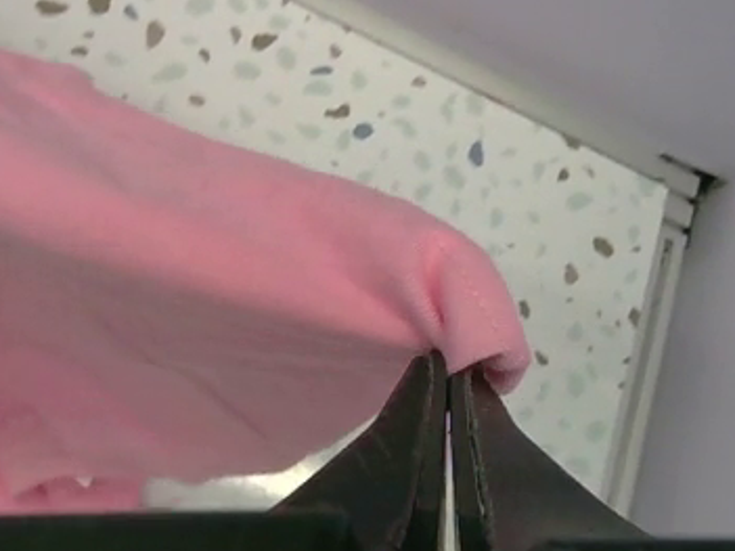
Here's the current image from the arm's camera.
The front-to-back separation from the point at [472, 422] back to the point at [591, 145] is 55.4 cm.
The camera sees the point at [650, 246] at a depth of 64.9 cm.
The 3D distance between the point at [472, 422] and the point at [223, 128] comes to 50.1 cm.
In camera coordinates, the point at [223, 128] has a depth of 58.2 cm.
Between the point at [591, 145] and the point at [308, 147], the distance is 23.5 cm.
